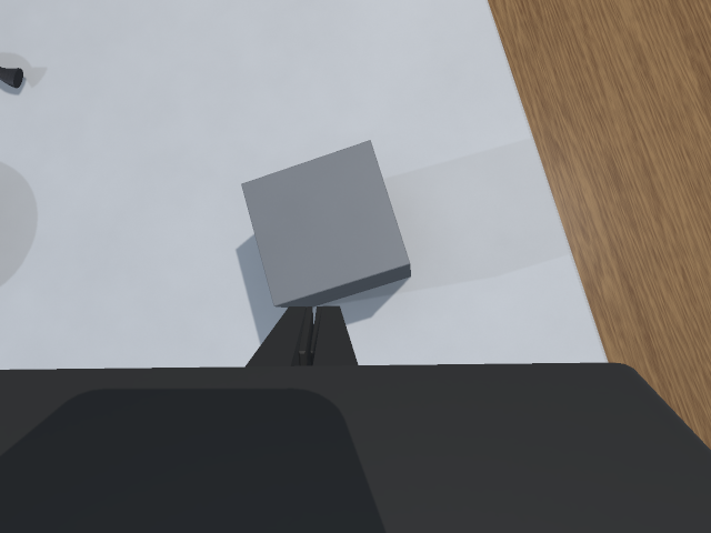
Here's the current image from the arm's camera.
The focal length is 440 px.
How far from the camera would you say the block at pixel [326, 229] is? Measure in cm. Digits only. 19.2
What depth would a depth sensor at the camera report for the surface at [207, 222]? Measure in cm. Digits only. 26.0
Check which of the surface at [329, 127] and the surface at [629, 159] is farther from the camera. surface at [629, 159]
How far are the surface at [451, 17] and the block at pixel [326, 229] from each other? Measure in cm. Digits only. 15.8
